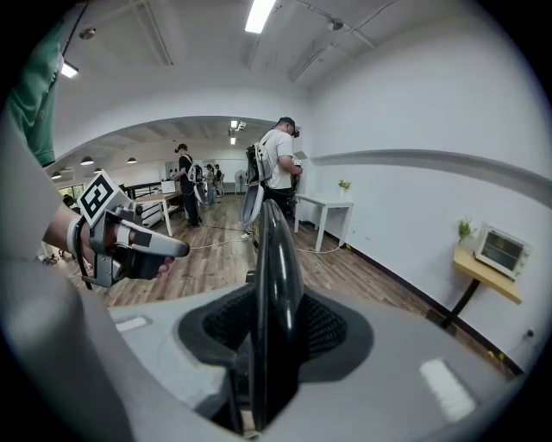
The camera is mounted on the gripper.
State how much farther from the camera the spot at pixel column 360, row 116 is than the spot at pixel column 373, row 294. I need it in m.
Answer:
0.25 meters.
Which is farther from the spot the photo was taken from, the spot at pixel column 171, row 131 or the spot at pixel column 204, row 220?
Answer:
The spot at pixel column 171, row 131.
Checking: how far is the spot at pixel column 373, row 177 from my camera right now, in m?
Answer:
1.48 meters.
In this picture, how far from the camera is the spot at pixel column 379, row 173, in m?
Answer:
1.37 meters.
